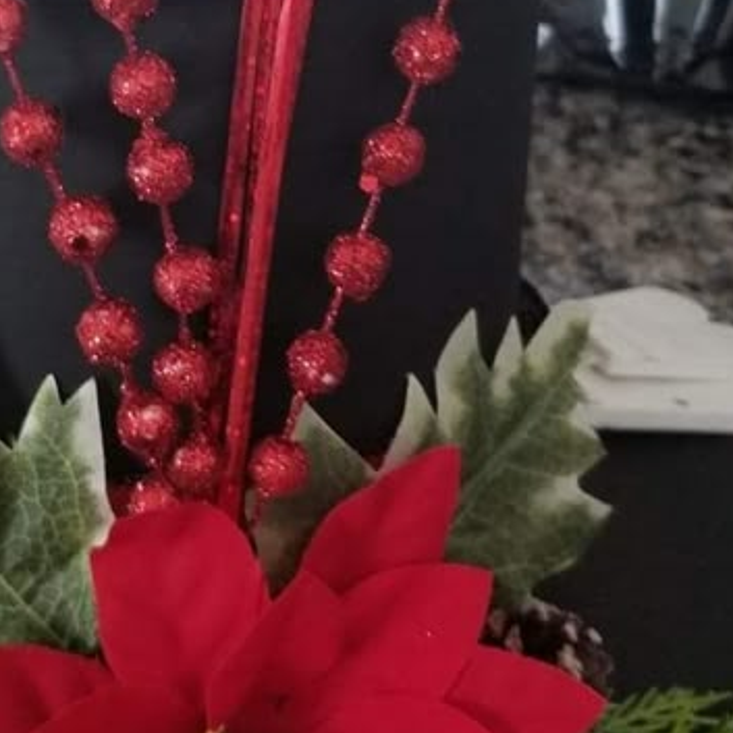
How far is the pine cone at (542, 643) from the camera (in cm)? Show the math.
Opposite edges: (490, 611), (612, 667)
True size: about 4.1 cm
Apparent size = sqrt((612 - 490)^2 + (667 - 611)^2) = 134 px
Focal length: about 1620 px
Depth = focal length * true size / apparent size = 1620 * 4.1 / 134 = 49.6 cm
